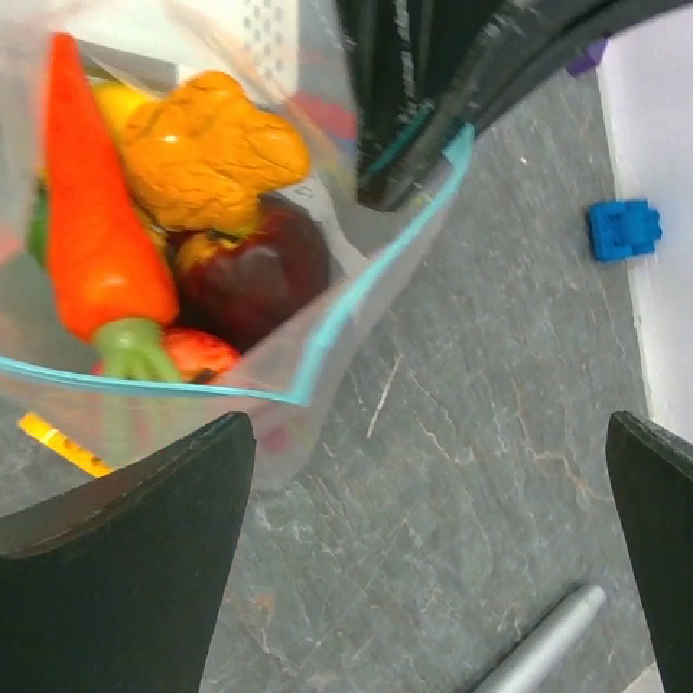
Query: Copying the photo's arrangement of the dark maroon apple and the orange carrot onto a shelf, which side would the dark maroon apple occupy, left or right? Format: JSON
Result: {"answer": "right"}
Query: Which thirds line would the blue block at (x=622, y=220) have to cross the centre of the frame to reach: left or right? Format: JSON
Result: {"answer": "left"}
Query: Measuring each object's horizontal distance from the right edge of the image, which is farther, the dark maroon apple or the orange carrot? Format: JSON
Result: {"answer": "the orange carrot"}
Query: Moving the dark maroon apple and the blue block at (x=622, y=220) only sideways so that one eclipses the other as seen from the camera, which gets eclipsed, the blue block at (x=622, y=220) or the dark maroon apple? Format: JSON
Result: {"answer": "the blue block"}
